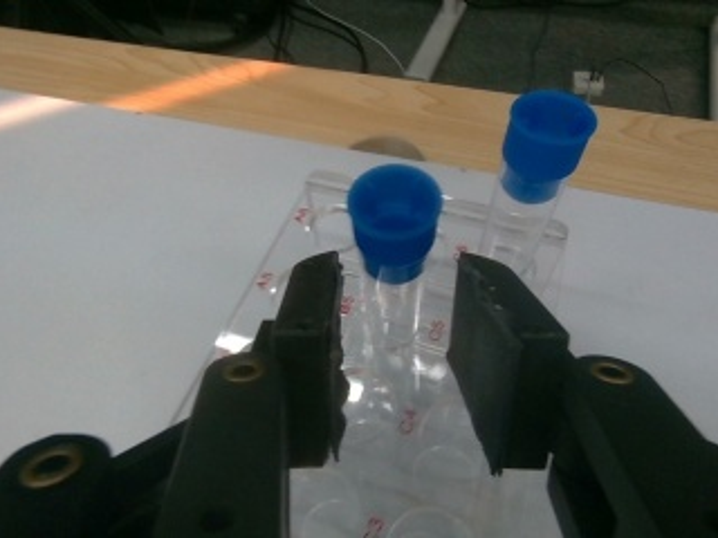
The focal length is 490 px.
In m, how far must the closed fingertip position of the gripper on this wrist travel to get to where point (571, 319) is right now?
0.119

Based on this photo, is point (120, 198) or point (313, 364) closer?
point (313, 364)

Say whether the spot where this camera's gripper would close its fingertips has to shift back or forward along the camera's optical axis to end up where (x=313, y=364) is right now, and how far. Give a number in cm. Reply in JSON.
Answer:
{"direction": "back", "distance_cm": 3.9}

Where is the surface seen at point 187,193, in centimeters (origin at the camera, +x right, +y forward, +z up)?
(-9.1, 25.5, 4.0)

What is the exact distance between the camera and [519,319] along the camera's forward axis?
0.247ft

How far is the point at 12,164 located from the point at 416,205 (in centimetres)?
29.9

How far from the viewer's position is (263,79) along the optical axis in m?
0.346

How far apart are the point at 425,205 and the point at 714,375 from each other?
0.566 ft

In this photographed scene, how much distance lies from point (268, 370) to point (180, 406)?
0.135 metres

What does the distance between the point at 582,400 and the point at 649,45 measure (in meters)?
1.659

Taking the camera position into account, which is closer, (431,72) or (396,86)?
(396,86)

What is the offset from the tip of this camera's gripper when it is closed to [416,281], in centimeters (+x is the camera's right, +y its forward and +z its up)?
(0.3, -2.8, 0.4)

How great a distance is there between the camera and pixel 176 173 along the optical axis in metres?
0.265

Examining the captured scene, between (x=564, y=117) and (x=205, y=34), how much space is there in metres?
1.582

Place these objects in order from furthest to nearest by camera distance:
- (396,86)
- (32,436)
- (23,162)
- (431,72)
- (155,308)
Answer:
1. (431,72)
2. (396,86)
3. (23,162)
4. (155,308)
5. (32,436)

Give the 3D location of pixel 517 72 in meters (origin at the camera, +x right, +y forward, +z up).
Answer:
(0.435, 1.347, 0.541)

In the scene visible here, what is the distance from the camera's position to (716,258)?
0.213 metres

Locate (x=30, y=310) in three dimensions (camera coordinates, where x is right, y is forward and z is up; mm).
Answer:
(-150, 218, -19)

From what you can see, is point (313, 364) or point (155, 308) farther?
point (155, 308)

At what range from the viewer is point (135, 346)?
204 mm

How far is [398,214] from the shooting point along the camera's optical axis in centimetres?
7.3

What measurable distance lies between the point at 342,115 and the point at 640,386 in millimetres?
280

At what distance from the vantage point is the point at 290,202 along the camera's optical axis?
24.7 centimetres

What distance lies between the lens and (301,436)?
3.04 inches

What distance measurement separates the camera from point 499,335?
0.077 meters

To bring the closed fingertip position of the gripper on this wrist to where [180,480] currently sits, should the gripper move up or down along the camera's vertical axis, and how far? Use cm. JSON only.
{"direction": "down", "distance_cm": 1.6}

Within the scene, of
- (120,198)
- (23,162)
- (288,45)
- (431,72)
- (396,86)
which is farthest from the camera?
(288,45)
